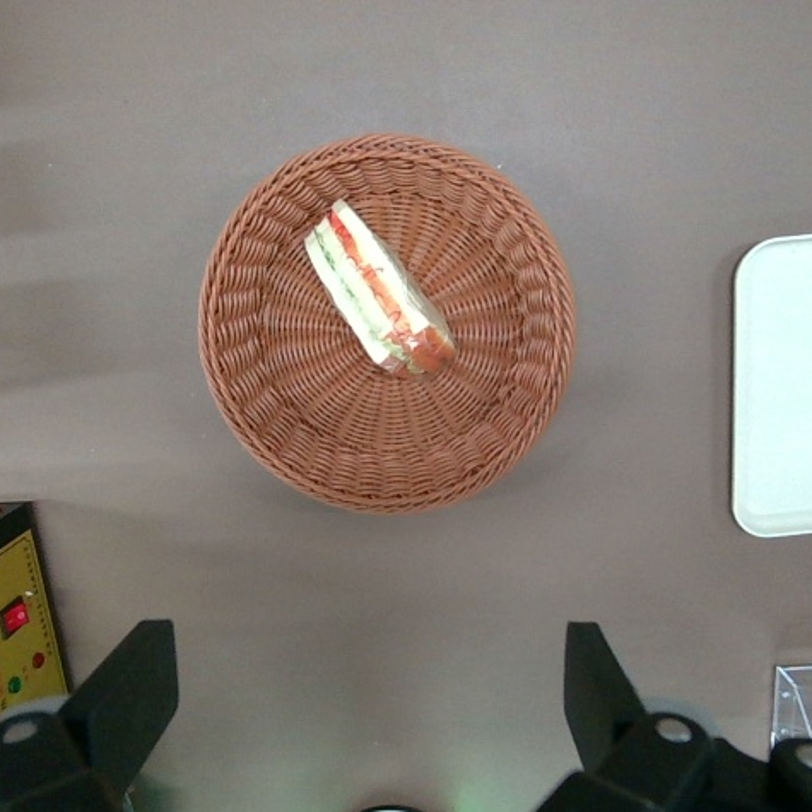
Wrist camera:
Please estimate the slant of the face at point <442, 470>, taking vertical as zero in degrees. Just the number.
39
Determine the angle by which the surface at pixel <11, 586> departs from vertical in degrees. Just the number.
0
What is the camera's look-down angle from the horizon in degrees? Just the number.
77
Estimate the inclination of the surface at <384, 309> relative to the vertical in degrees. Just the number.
50
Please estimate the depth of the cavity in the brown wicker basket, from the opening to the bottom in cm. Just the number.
4.6
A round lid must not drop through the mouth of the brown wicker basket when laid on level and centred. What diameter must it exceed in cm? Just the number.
27.4
